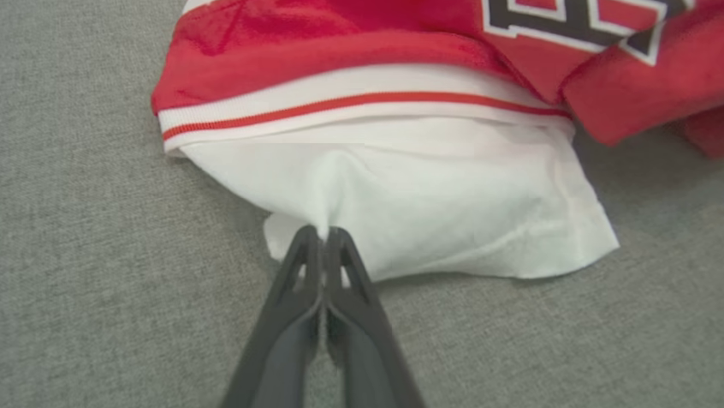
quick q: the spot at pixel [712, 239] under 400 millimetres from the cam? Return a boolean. True
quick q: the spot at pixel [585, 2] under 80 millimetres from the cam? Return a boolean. False
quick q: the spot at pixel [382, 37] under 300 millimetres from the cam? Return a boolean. True
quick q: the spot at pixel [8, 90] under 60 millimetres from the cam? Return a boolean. False
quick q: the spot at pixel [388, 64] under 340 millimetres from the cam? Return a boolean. True
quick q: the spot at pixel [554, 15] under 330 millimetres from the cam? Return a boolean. True
